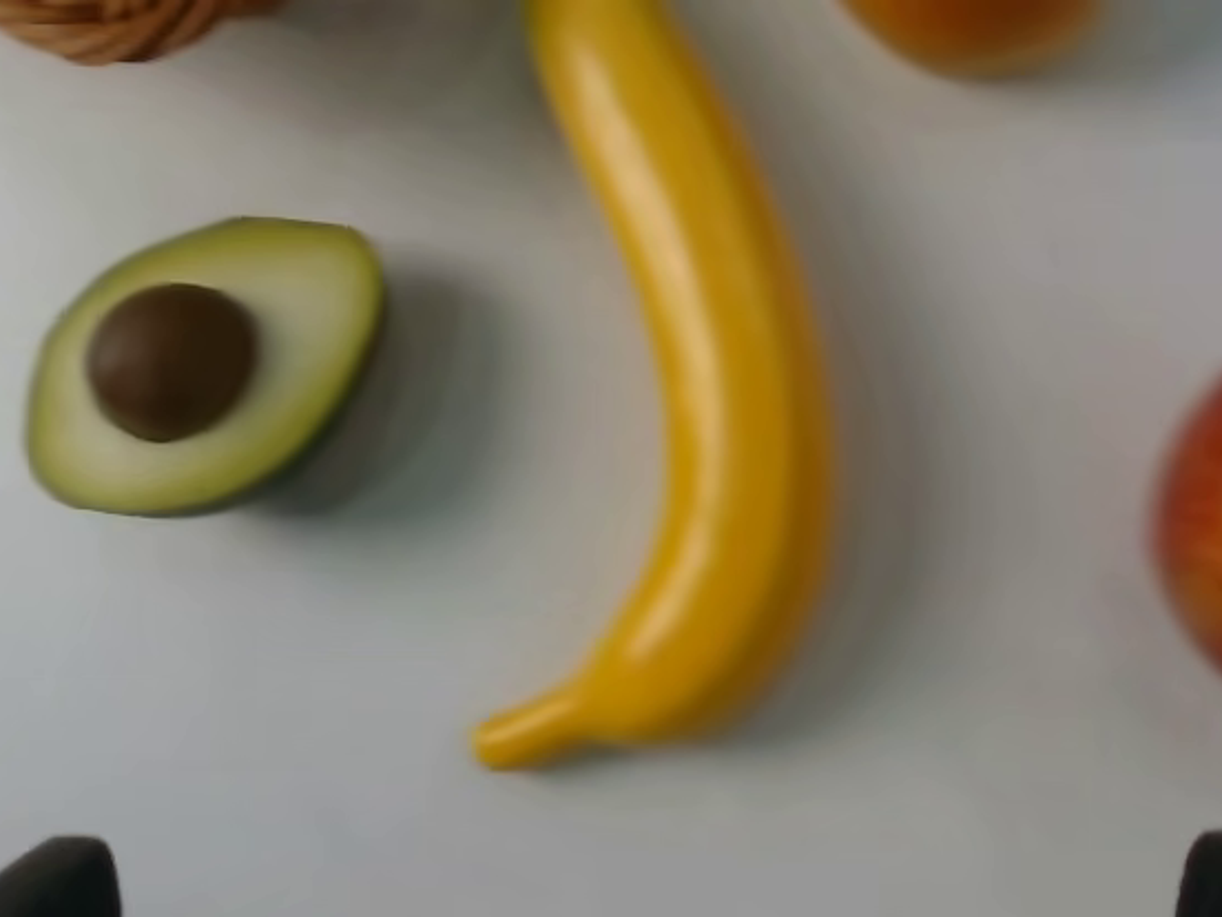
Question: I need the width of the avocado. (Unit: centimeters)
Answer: about 8 centimeters

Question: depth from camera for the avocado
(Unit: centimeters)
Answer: about 30 centimeters

